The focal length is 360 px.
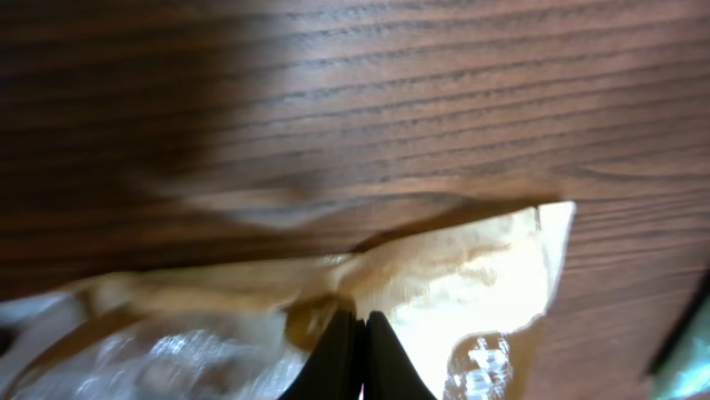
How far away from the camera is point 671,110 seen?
0.15 m

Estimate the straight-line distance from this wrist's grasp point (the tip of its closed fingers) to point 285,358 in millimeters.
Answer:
26

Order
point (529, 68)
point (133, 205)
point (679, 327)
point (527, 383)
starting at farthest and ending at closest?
point (679, 327), point (527, 383), point (529, 68), point (133, 205)

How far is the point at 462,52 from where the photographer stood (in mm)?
114

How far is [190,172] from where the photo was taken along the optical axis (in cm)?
10.4

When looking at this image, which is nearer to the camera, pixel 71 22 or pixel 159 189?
pixel 71 22

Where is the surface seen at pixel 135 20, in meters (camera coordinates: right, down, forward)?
(-0.053, -0.043, 0.086)

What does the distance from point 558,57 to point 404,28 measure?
60 mm

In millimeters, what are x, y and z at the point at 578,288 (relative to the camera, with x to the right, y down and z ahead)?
(115, 45, 184)

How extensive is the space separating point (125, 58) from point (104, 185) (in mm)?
35

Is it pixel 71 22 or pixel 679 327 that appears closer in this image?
pixel 71 22

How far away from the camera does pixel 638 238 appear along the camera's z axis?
0.18 m

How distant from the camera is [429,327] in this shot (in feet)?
0.42

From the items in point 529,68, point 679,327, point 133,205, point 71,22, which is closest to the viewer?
point 71,22

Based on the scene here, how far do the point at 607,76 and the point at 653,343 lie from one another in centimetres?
20.0

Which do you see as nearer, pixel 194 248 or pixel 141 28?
pixel 141 28

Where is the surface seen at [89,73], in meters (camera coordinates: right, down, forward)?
(-0.065, -0.031, 0.087)

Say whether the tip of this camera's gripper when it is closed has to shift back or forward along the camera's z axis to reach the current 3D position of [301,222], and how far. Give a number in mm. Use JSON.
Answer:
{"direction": "forward", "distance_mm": 26}

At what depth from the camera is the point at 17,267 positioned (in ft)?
0.33

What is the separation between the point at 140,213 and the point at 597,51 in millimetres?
162

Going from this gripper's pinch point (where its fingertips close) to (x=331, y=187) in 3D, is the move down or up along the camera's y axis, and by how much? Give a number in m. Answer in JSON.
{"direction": "up", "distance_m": 0.038}

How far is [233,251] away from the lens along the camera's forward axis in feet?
0.39

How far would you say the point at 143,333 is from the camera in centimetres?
9.5

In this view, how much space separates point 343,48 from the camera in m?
0.10

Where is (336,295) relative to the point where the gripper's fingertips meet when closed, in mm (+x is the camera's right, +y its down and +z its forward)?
(-5, -4, 20)

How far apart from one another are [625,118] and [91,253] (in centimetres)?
19.8

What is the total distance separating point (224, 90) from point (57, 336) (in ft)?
0.27
